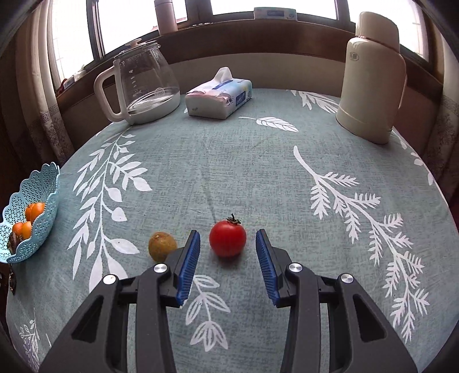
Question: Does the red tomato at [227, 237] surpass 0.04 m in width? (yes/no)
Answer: No

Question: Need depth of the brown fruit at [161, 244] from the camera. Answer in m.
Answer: 0.128 m

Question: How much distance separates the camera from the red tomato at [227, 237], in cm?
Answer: 12.8 cm

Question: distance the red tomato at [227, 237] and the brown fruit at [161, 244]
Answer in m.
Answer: 0.052 m

